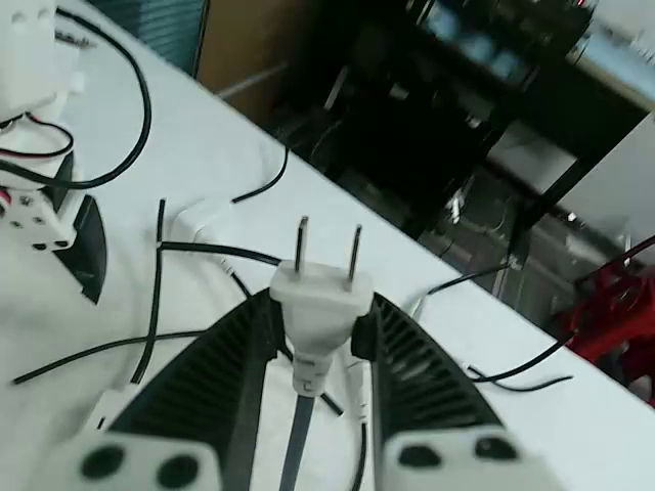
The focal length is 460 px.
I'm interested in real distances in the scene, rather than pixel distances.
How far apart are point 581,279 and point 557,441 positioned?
1.595m

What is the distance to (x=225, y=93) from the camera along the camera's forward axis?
1.208 metres

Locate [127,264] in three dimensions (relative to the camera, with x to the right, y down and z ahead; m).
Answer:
(-0.148, 0.013, 0.328)

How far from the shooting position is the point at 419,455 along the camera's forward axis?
0.075m

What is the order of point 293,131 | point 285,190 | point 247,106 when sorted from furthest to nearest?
point 293,131 > point 247,106 > point 285,190

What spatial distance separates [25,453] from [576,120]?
4.708 ft

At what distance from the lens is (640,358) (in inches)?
58.40

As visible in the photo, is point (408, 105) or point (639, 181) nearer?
point (408, 105)

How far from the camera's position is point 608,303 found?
1575 mm

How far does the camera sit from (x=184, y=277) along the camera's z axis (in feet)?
1.111

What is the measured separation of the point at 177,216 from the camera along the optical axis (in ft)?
1.188

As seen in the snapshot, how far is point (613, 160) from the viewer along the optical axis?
74.14 inches

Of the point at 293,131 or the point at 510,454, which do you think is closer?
the point at 510,454

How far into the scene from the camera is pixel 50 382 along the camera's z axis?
0.265 meters

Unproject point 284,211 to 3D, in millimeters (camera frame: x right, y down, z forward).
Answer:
(-48, -31, 417)

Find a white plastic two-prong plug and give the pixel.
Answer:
[318, 277]

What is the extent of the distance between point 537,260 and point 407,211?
1.778ft

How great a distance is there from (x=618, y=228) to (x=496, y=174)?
0.582 m
